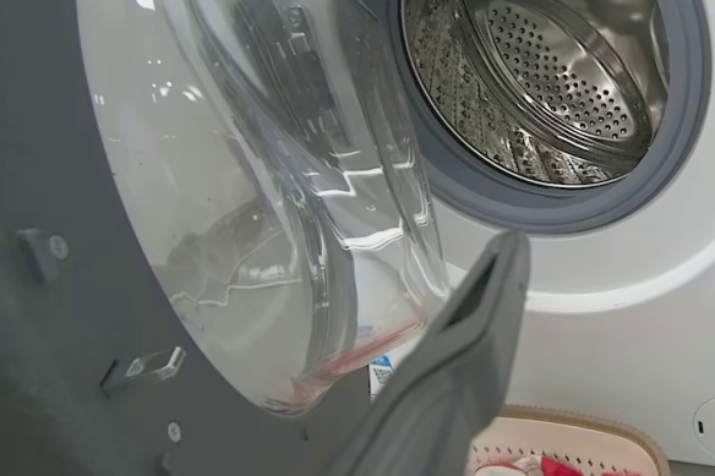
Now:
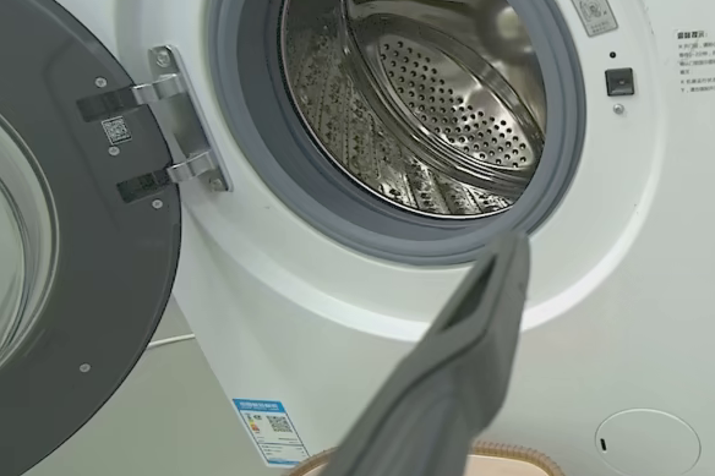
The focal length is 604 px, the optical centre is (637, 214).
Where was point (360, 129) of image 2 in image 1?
[467, 94]
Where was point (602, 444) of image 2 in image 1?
[700, 427]
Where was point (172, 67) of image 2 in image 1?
[302, 27]
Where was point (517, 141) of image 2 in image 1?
[618, 111]
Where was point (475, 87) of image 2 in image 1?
[580, 55]
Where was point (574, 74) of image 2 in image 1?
[702, 40]
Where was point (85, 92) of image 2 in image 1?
hidden
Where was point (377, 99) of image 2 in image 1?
[483, 65]
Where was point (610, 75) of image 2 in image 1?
out of view
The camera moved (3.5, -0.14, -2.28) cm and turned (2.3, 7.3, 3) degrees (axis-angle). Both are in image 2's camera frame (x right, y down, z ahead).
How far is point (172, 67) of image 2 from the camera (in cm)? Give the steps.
Same point in image 1: (302, 27)
Lens distortion: too large to triangulate
Estimated depth ≈ 53.8 cm
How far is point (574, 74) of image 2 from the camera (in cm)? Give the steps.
Same point in image 1: (702, 40)
Lens distortion: small
With the camera's turn undone = (702, 40) rotated by (-2.3, -7.3, -3) degrees = (616, 66)
Disparity in x = 616 - 574 = 42 px
Pixels from centre = 616 - 637 = -21 px
Depth = (focal length * move right - pixels from centre * move ahead) / disparity = (604 * 3.5 - (-21) * (-2.28)) / 42 = (2114 - 47.88) / 42 = 2066.12 / 42 = 49.2 cm
